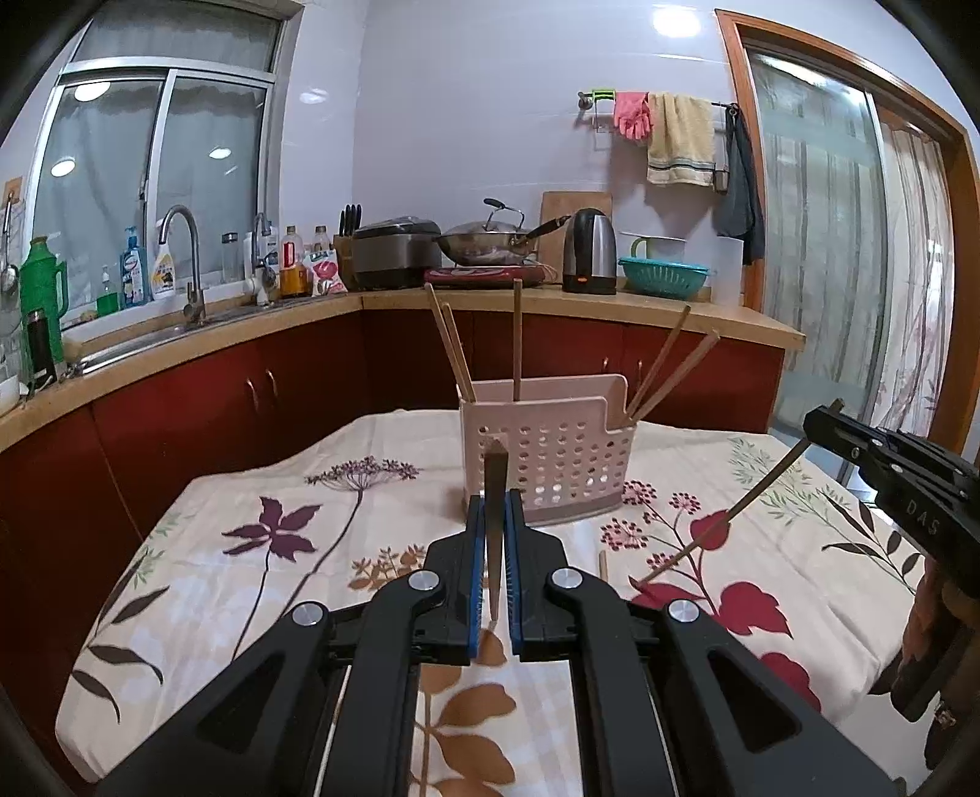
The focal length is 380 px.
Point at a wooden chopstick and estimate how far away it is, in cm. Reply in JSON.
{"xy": [712, 336], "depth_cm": 31.2}
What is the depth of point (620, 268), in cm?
111.2
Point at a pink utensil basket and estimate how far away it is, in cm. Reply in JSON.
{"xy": [566, 435], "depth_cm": 36.1}
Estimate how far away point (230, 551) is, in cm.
32.2
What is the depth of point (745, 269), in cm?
102.0
